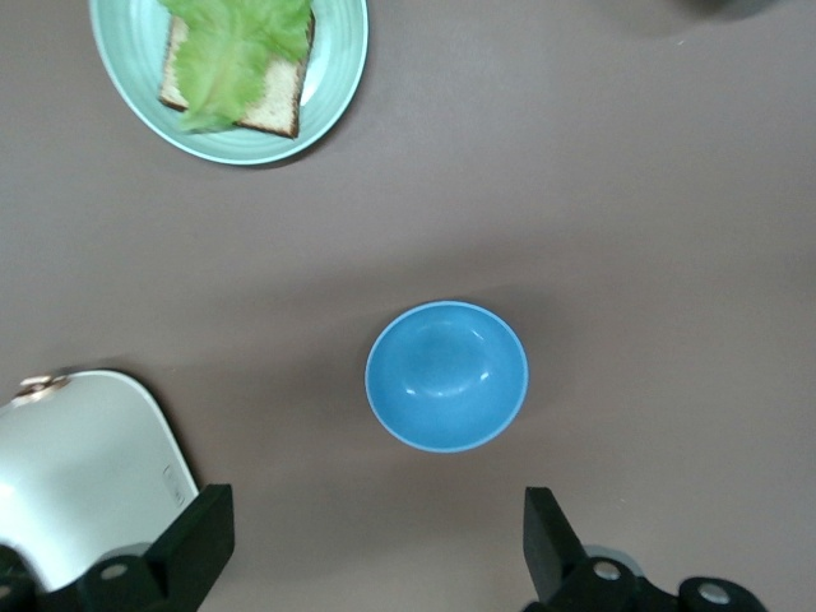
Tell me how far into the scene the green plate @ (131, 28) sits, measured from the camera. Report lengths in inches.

About 14.5 inches

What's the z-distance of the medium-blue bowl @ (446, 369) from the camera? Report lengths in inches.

About 17.7 inches

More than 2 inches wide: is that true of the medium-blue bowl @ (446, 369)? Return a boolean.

True

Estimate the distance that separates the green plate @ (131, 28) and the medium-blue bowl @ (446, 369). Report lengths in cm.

About 36.8 centimeters

